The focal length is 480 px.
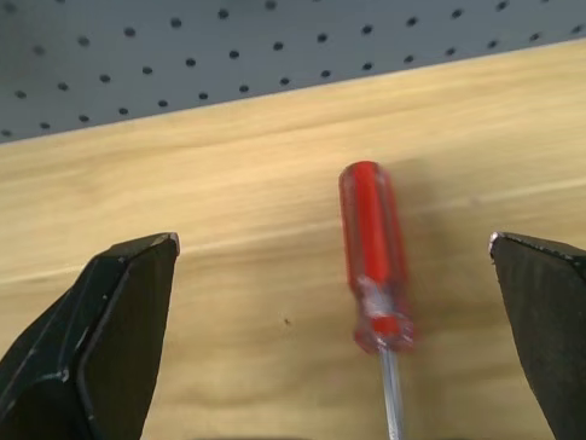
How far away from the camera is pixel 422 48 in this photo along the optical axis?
0.852 ft

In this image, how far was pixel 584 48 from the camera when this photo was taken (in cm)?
25.7

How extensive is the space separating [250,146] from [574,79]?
0.175 metres

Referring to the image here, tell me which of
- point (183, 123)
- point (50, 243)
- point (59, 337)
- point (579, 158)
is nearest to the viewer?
point (59, 337)

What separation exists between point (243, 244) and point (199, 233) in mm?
24

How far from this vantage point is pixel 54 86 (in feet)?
0.876

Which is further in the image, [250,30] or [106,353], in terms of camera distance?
[250,30]

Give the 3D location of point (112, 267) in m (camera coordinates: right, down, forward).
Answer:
(-0.029, 0.008, 0.077)

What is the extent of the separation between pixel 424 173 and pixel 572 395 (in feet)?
0.533

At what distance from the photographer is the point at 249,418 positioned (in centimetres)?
18.2

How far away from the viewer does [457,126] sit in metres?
0.242

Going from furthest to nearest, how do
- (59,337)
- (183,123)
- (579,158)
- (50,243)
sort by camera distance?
(183,123)
(50,243)
(579,158)
(59,337)

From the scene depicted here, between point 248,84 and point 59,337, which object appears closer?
point 59,337

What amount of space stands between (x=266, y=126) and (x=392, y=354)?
0.143 m

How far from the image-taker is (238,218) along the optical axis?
236 millimetres

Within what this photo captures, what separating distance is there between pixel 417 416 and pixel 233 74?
195mm

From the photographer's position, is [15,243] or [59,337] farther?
[15,243]

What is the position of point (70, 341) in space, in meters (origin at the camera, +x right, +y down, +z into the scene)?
(-0.030, 0.016, 0.064)

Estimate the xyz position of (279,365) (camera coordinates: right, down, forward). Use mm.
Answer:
(-5, 58, 192)

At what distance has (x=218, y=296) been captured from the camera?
21.4 centimetres

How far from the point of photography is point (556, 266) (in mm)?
81

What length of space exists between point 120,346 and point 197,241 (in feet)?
0.531

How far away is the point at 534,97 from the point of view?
24.4 cm
